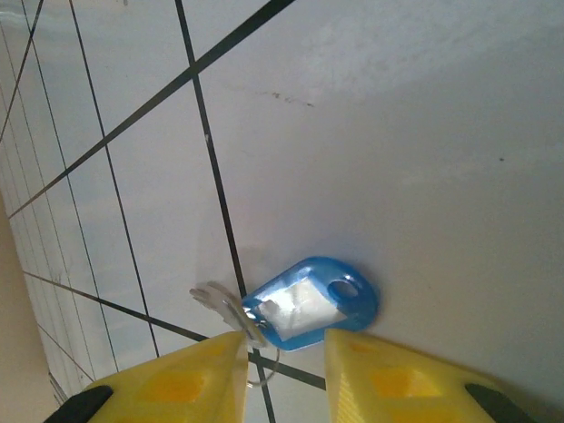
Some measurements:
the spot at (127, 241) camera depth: 0.198 m.
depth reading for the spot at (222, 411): 0.060 m.
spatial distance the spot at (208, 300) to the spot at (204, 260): 0.015 m.
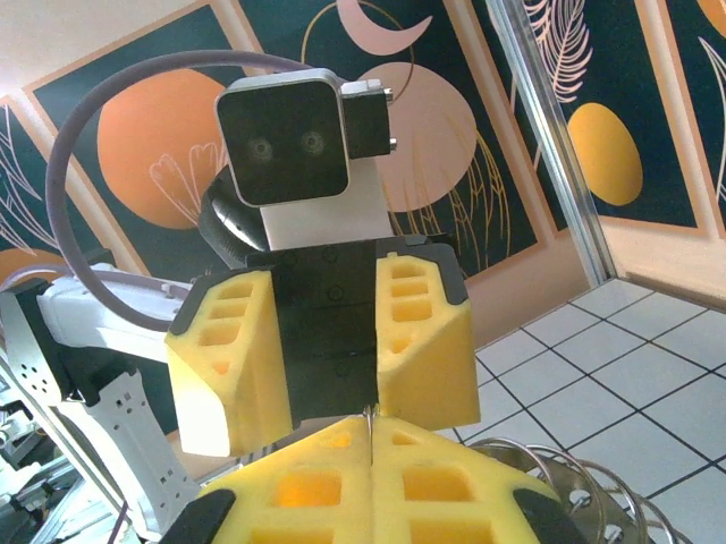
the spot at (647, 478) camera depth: 0.450 m.
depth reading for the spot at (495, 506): 0.059 m.
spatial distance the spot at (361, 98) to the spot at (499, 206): 0.732 m.
